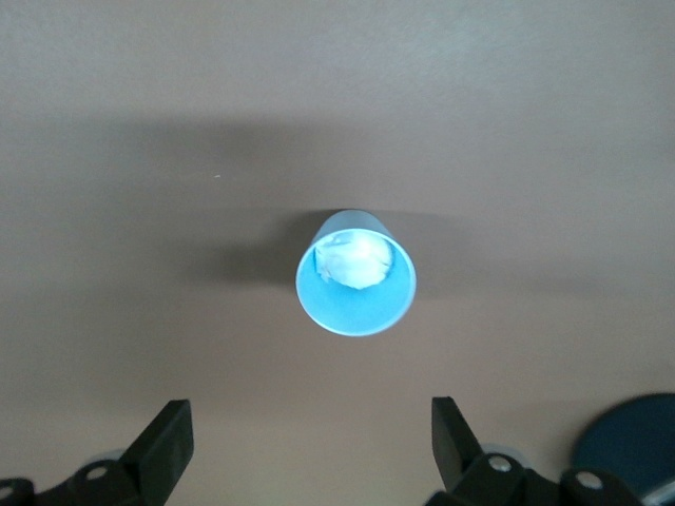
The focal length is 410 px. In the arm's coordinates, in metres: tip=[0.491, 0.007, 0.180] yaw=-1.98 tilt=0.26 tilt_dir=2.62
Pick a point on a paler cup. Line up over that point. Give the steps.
Paler cup: pixel (355, 272)
Going straight down, the gripper lands at: (329, 260)
Offset right in the image ≈ 0.020 m
Offset up in the image ≈ -0.009 m
Image right, in the arm's axes = (cos(yaw), sin(yaw)) = (cos(-1.98), sin(-1.98)) = (-0.398, -0.917)
Image up, in the arm's axes = (-sin(yaw), cos(yaw)) = (0.917, -0.398)
Move = offset right · image right + offset up · image up = 0.020 · (-0.398, -0.917) + (-0.009) · (0.917, -0.398) = (-0.016, -0.015) m
Target = tip + move = (0.491, 0.007) + (-0.016, -0.015) = (0.475, -0.008) m
Distance to move = √((-0.016)² + (-0.015)²) = 0.022 m
Already lined up (within 0.02 m)? 0.022 ≥ 0.02, so no
